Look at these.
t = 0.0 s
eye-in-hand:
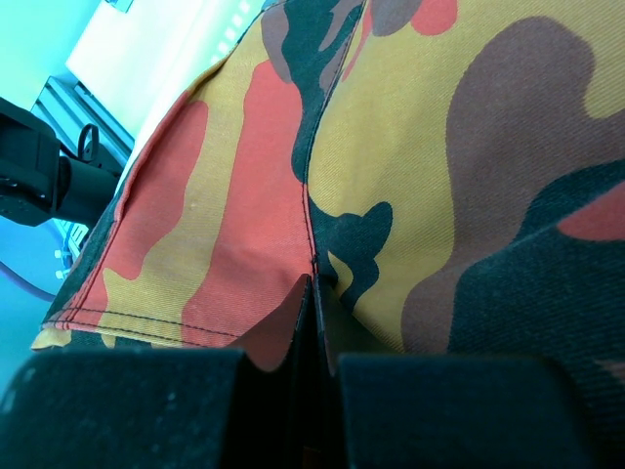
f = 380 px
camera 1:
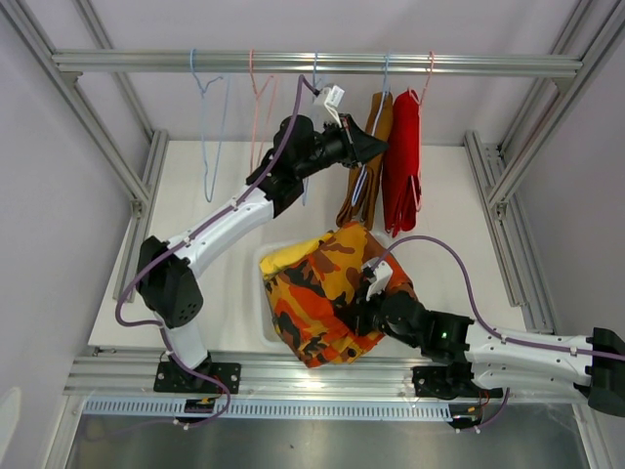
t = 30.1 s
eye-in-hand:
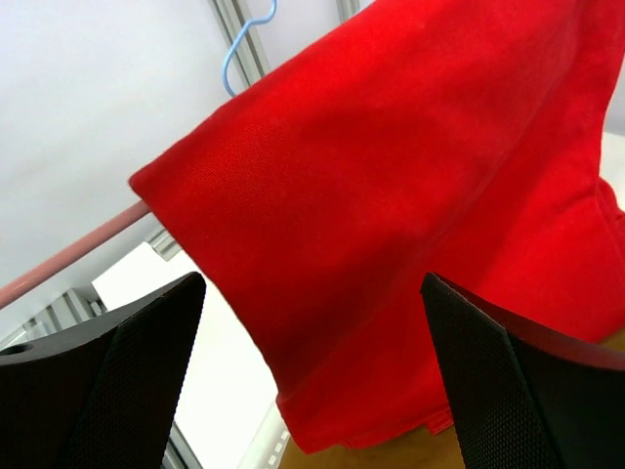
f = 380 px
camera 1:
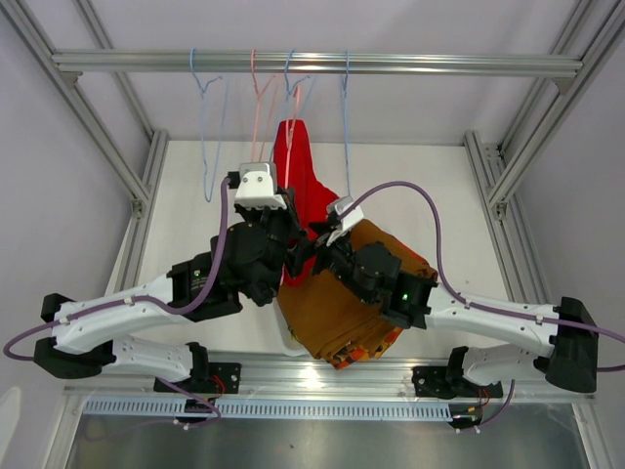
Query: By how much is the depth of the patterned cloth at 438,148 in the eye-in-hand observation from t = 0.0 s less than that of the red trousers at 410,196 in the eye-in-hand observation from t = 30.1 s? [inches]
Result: 1.6
